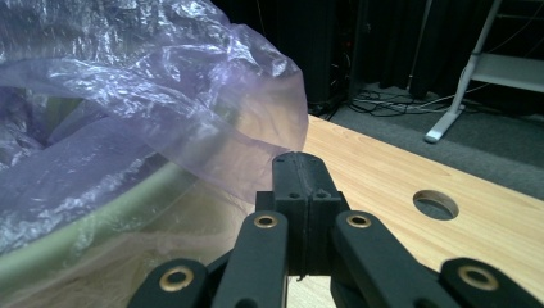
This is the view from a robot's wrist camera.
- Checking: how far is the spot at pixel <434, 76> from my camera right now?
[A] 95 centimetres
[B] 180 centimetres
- [B]
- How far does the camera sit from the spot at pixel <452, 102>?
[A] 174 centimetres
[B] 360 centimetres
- [A]
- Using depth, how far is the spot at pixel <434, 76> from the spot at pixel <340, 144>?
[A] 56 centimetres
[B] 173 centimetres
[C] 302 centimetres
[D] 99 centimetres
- [B]
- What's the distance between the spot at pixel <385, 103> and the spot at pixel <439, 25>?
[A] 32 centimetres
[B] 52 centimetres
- [B]
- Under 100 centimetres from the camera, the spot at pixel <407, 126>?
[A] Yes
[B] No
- [B]
